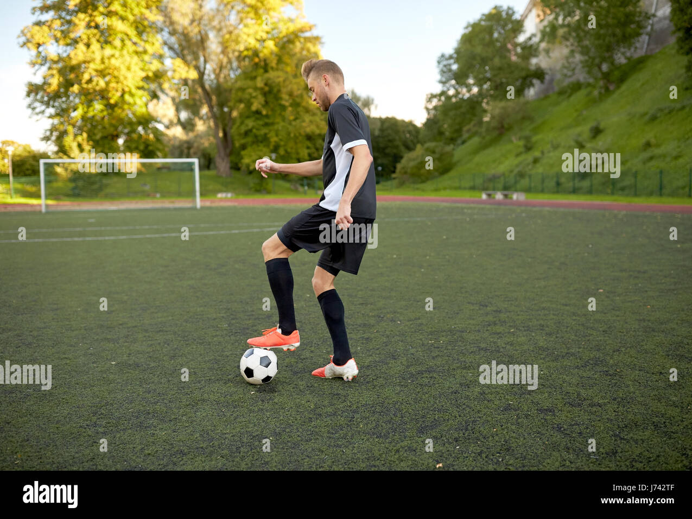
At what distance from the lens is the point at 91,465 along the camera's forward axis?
2.58m

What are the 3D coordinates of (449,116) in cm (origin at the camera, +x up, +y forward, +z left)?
(1788, 7144, -1295)

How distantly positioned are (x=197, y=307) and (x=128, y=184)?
3156 centimetres

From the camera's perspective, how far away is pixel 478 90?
69804mm

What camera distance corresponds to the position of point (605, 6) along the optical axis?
172 feet

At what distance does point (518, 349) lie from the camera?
173 inches

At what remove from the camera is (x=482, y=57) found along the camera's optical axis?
68304mm

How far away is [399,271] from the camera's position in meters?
8.31

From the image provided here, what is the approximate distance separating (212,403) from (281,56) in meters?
44.8

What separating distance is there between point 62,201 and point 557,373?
101 feet

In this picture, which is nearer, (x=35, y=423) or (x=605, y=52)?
(x=35, y=423)

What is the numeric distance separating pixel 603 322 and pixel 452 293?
5.96 feet

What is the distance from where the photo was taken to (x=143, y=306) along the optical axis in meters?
6.05

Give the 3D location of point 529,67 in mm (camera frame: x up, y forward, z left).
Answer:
(23696, 70277, -22663)

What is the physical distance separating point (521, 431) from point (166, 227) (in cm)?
1501

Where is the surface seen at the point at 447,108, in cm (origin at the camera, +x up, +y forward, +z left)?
(1892, 7151, -1275)

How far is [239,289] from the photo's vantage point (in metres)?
6.97

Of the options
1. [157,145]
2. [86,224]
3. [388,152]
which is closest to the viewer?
[86,224]

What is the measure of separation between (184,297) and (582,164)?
127 feet

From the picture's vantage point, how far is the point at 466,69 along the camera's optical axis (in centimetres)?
6900

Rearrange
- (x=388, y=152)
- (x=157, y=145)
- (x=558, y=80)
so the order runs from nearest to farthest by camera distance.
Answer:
(x=157, y=145) → (x=558, y=80) → (x=388, y=152)

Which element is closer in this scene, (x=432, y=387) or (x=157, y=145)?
(x=432, y=387)
